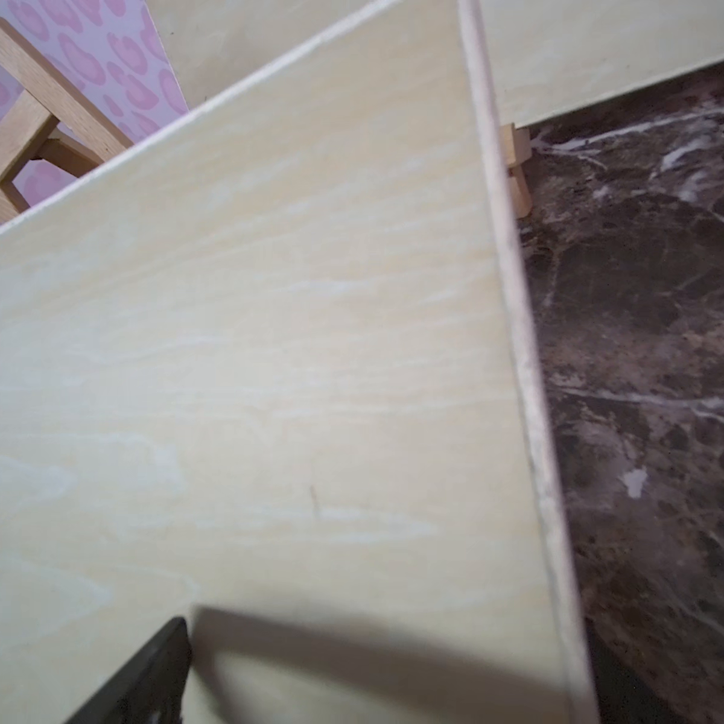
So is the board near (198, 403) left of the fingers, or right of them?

left

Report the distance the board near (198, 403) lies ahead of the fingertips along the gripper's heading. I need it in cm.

0.8

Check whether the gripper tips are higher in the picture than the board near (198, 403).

no

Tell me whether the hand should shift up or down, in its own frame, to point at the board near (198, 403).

up

